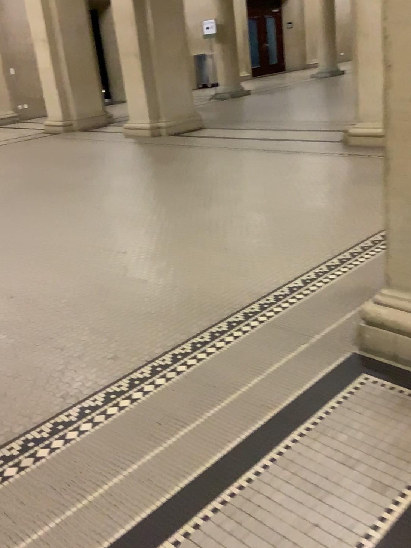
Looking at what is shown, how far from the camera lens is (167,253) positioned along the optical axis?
13.3 feet

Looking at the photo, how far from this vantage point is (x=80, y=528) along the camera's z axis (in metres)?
1.84

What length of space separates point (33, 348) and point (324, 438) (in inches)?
61.2

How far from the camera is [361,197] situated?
15.5 ft

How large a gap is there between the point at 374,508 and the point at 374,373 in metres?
0.75

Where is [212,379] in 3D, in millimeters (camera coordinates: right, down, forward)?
(30, 444, 2531)

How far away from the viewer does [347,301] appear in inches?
122

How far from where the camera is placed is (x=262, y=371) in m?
2.55

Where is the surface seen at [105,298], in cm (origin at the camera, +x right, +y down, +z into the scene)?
(-58, 14, 347)

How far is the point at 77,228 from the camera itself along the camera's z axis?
15.8 ft

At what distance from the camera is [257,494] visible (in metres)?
1.89

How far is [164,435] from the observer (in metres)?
2.21

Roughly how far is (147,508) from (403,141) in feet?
5.16

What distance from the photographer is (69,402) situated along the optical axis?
8.16ft

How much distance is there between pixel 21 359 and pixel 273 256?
5.50 ft

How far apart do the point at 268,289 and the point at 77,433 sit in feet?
4.67

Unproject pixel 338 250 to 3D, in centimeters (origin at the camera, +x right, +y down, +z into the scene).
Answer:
(84, -15, 374)
